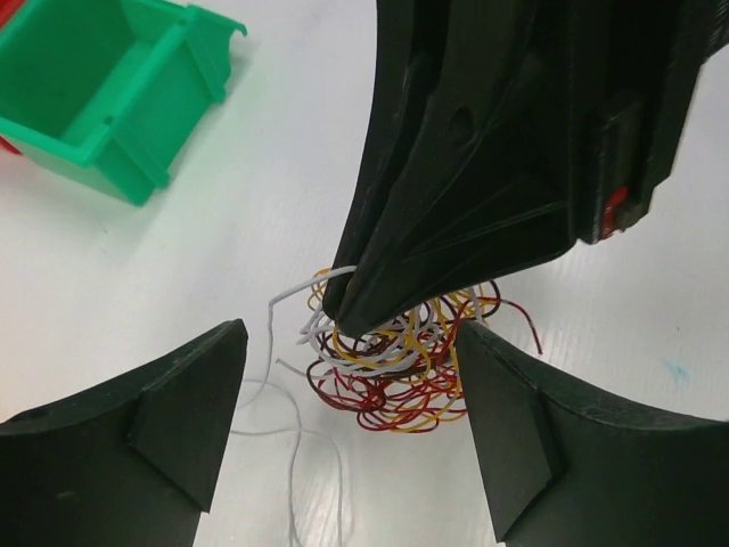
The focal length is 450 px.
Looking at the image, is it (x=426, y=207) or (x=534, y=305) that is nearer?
(x=426, y=207)

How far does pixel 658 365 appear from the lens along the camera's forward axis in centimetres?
29.9

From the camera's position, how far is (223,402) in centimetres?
12.7

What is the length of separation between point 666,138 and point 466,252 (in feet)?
0.193

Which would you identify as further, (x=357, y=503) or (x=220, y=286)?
(x=220, y=286)

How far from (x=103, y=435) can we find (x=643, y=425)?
0.081 meters

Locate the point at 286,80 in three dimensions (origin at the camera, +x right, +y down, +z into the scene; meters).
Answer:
(-0.071, -0.173, 0.385)

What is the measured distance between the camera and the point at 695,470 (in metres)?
0.047

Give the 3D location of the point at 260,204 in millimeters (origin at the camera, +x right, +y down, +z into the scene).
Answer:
(-84, -58, 346)

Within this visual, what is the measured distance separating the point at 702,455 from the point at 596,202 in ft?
0.287

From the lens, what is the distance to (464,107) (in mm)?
97

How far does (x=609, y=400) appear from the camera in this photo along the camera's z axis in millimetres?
81

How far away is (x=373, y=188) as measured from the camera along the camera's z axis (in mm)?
125

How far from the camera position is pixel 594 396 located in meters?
0.083

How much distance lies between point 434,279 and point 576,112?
0.061m

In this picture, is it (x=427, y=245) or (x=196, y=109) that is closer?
(x=427, y=245)

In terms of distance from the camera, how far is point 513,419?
9.4 cm

